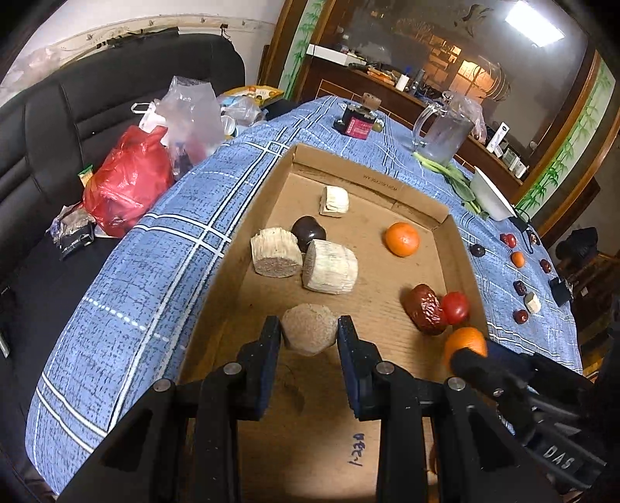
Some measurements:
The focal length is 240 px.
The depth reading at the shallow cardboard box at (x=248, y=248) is 158 mm.
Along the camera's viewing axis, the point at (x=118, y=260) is 128 mm out.
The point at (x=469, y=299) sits 188 mm from the camera.
